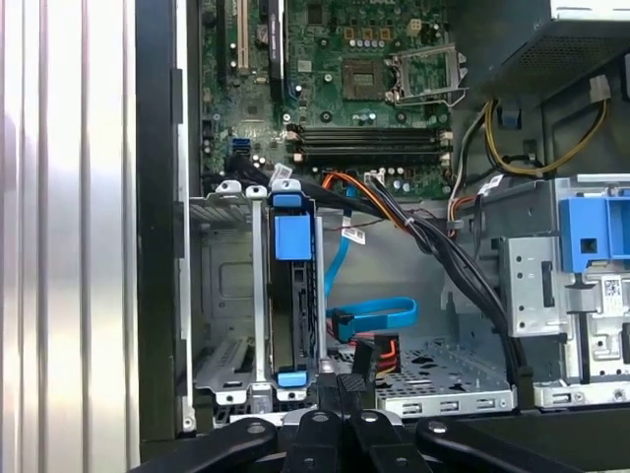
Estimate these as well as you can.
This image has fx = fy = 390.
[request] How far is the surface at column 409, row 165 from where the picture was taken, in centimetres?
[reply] about 38.3cm
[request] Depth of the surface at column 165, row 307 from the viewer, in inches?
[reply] about 8.2in
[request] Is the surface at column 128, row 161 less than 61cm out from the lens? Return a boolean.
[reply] true
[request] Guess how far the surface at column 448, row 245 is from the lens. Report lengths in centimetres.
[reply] about 30.4cm
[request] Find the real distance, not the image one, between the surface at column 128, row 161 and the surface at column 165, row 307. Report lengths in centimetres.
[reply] about 23.2cm
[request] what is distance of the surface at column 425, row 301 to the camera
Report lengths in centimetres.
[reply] about 39.9cm
